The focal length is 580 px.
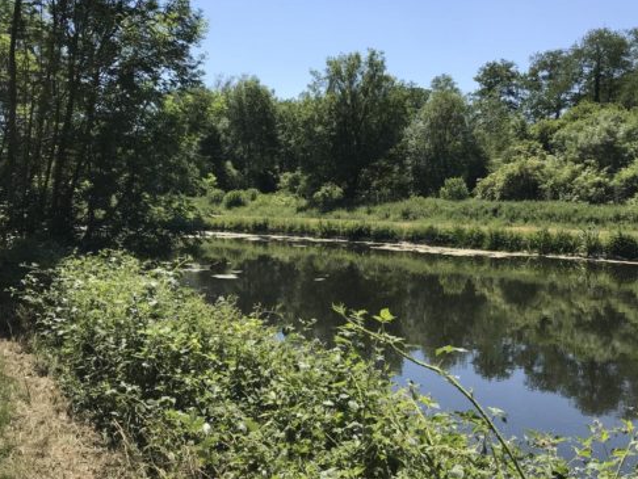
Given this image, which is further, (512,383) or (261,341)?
(512,383)

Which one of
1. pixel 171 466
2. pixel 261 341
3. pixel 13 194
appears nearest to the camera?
pixel 171 466

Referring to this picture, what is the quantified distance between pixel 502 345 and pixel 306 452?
36.5ft

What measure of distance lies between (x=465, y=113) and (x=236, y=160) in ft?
90.2

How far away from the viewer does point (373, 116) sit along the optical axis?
173 ft

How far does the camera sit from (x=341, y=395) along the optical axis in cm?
418

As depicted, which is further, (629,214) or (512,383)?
(629,214)

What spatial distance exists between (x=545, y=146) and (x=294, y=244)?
95.3 ft

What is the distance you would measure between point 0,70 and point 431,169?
127 feet

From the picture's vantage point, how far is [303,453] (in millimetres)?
3836

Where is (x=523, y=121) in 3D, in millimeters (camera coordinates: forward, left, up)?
(59420, -20993, 12155)

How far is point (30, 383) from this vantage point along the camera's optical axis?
6.75m

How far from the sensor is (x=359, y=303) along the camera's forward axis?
1838 centimetres

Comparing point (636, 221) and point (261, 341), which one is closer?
point (261, 341)

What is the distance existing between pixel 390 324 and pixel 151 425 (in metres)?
10.9

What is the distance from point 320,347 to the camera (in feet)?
18.0

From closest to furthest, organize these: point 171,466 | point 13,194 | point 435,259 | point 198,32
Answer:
point 171,466, point 13,194, point 198,32, point 435,259

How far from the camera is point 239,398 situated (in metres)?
4.69

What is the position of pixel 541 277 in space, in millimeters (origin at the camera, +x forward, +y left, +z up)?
(24555, -9425, -1610)

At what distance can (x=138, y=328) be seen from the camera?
5.81m

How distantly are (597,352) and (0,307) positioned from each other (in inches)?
497

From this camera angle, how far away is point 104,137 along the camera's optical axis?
16807mm

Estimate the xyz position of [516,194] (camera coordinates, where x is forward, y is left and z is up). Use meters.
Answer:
(44.18, -15.09, 3.41)
